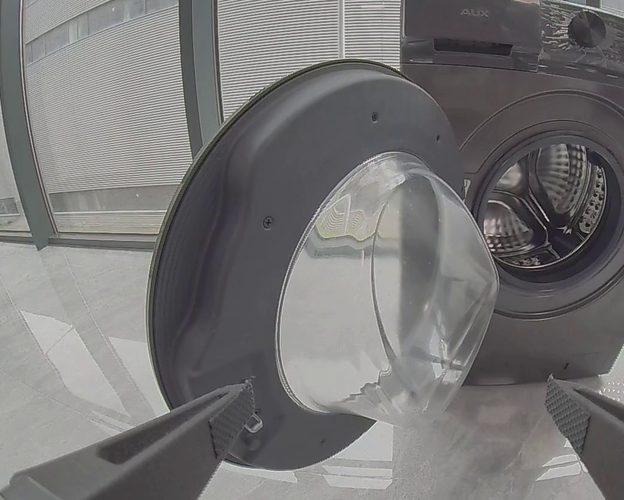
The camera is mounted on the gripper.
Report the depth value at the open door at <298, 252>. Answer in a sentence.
The open door at <298, 252> sits 9.1 in from the camera.
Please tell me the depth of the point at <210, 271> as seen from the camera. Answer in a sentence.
The point at <210, 271> has a depth from the camera of 7.7 in.
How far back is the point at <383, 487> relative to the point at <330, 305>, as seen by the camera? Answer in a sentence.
From the viewpoint, the point at <383, 487> is farther than the point at <330, 305> by approximately 10.1 in.
